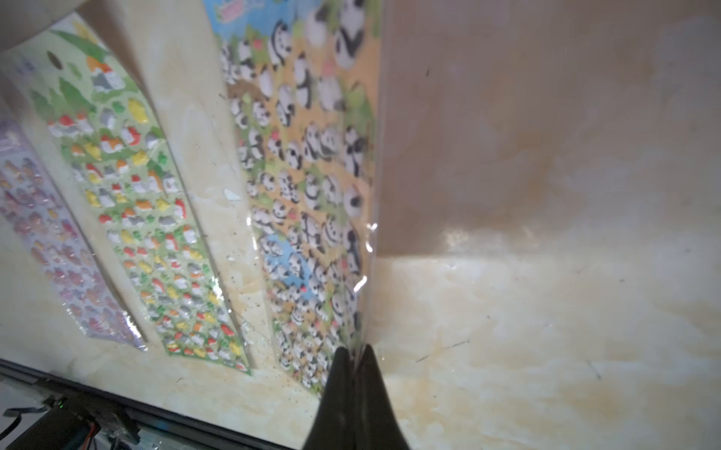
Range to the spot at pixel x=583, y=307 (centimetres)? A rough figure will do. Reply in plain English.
Somewhere near 10 cm.
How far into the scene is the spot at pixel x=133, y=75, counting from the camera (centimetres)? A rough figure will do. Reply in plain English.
About 12 cm from the camera.
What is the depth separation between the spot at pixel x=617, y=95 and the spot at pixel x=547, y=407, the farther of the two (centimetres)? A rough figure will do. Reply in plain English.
By about 5 cm.
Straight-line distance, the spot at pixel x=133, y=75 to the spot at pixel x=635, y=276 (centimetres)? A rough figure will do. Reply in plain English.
That's roughly 23 cm.
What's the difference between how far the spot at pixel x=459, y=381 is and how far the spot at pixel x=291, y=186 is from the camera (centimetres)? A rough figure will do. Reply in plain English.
About 2 cm further away.
